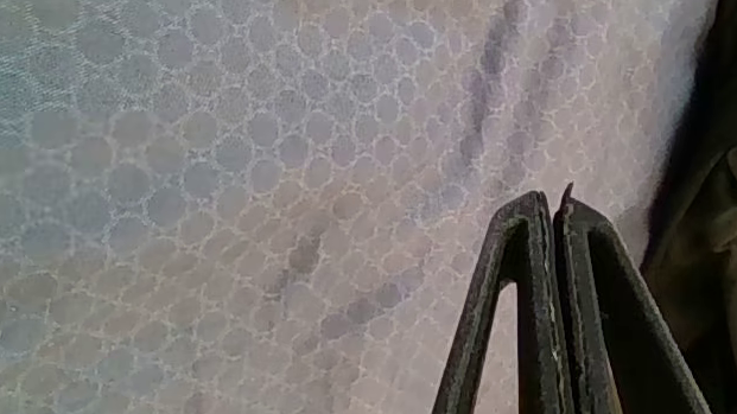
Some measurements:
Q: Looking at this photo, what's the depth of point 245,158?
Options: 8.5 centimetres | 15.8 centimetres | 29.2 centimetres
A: 15.8 centimetres
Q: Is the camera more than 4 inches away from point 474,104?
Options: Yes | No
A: Yes
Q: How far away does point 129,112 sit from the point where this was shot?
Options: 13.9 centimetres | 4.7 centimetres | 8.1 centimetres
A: 13.9 centimetres
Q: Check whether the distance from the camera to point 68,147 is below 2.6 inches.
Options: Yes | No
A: No
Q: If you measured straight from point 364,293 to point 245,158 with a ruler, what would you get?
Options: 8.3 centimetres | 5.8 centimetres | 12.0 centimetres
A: 5.8 centimetres
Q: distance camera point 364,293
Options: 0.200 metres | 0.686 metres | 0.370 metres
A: 0.200 metres
